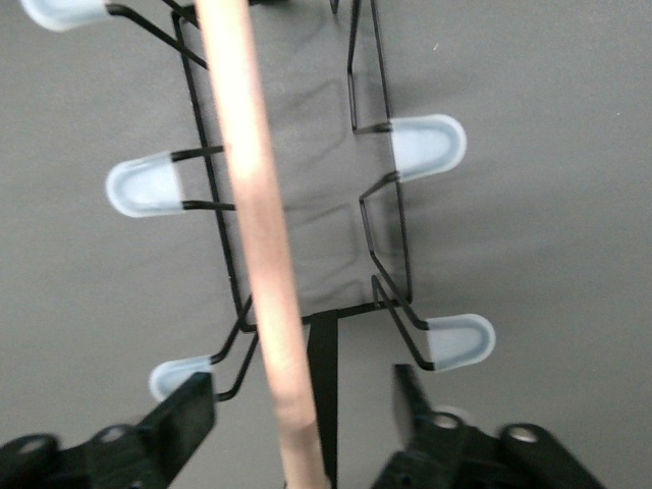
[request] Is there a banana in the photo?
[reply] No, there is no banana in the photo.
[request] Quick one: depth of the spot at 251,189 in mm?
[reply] 103mm
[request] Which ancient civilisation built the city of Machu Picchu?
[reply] The Inca civilisation built Machu Picchu in the 15th century.
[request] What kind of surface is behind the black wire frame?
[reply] It is a plain, smooth grey surface.
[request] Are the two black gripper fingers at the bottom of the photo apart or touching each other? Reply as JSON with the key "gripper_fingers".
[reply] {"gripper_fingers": "apart"}
